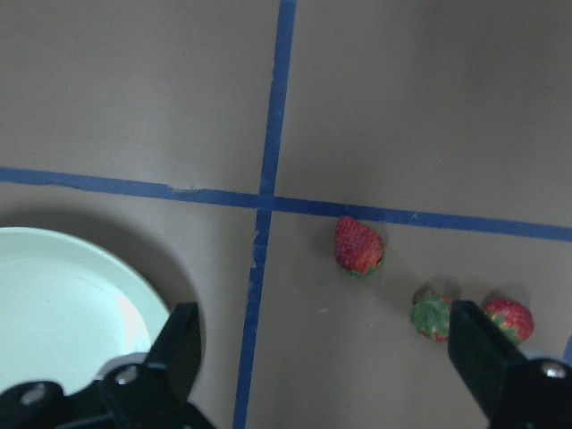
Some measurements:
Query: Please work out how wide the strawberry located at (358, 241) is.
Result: About 3.3 cm.
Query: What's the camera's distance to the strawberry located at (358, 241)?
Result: Somewhere near 25.7 cm.
